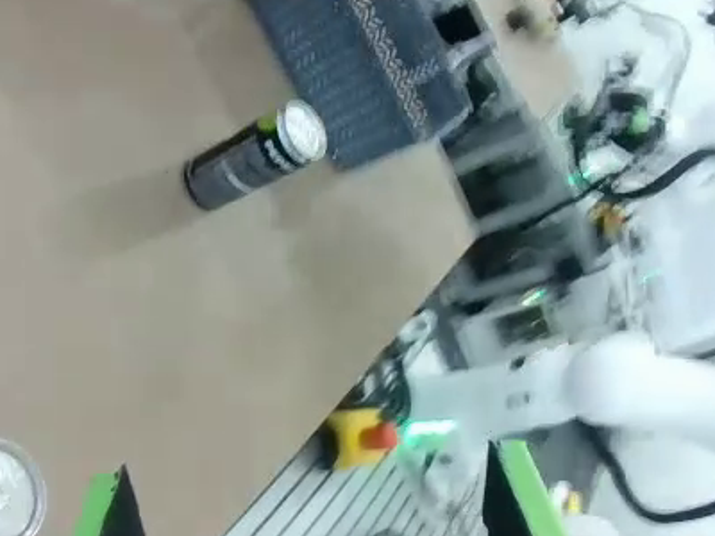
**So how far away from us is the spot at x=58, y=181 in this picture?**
Roughly 48.4 cm.

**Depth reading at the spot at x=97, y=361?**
Depth: 47.4 cm.

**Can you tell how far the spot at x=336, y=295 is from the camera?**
The camera is 75.6 cm from the spot at x=336, y=295.

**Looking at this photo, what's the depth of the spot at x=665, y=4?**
330.3 cm from the camera.

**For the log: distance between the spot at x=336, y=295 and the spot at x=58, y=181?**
Looks like 36.3 cm.

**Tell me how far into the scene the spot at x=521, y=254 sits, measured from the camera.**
I'd say 276.2 cm.

